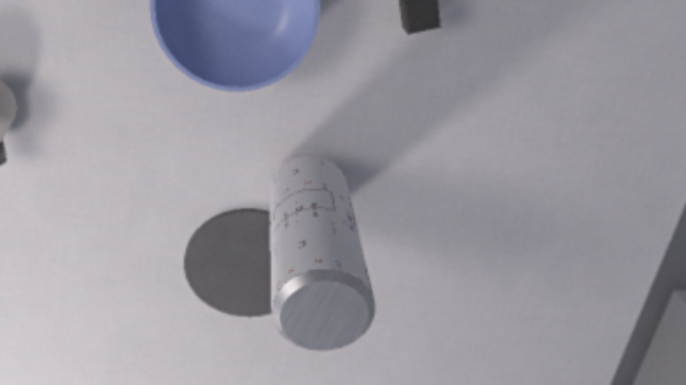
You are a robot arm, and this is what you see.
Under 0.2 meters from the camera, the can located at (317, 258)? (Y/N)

N.

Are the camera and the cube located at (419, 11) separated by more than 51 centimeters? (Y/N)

N.

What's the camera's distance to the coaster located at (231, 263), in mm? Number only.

462

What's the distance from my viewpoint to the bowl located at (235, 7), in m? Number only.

0.370

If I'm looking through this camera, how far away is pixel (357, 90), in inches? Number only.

16.1

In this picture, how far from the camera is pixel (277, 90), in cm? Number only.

40.3

